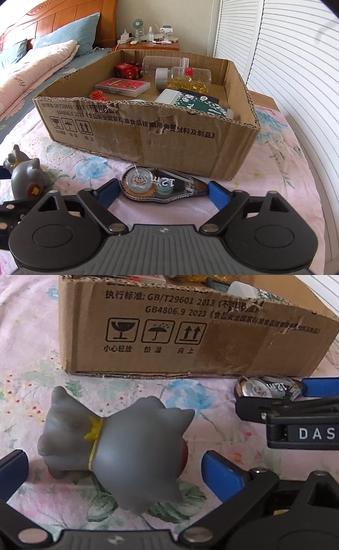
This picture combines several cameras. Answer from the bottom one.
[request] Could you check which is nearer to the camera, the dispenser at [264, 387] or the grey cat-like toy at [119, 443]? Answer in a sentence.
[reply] For the dispenser at [264, 387] versus the grey cat-like toy at [119, 443], closer to the camera is the grey cat-like toy.
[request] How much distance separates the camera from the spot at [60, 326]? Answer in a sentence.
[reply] In this image, the depth of the spot at [60, 326] is roughly 0.159 meters.
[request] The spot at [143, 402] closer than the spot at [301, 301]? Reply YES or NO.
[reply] YES
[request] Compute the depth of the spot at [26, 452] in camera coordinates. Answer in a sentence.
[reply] The spot at [26, 452] appears at a camera distance of 0.147 meters.
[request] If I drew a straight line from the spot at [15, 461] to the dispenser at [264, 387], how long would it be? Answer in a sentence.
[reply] Measured in 3D, the distance from the spot at [15, 461] to the dispenser at [264, 387] is 0.198 meters.
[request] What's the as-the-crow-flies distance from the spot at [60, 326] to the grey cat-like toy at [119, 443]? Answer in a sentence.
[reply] The vector from the spot at [60, 326] to the grey cat-like toy at [119, 443] has a length of 0.089 meters.
